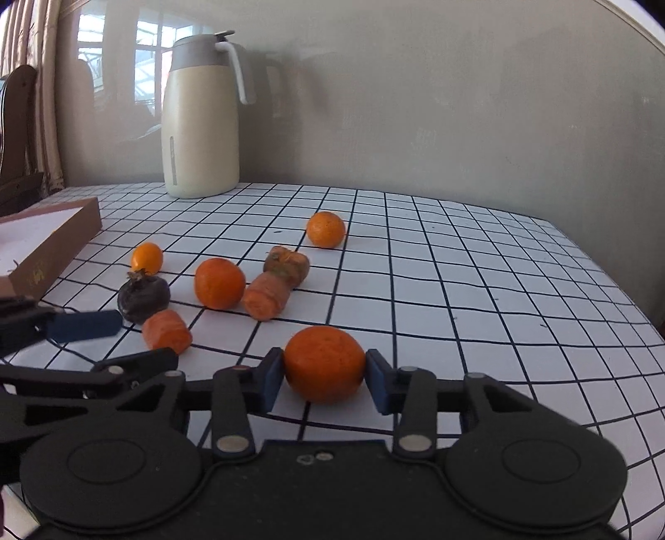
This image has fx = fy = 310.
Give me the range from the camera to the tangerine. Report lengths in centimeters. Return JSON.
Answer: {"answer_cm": 12}
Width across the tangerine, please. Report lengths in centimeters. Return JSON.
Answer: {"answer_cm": 3}
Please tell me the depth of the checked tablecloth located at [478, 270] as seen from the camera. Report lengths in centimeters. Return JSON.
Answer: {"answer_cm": 30}
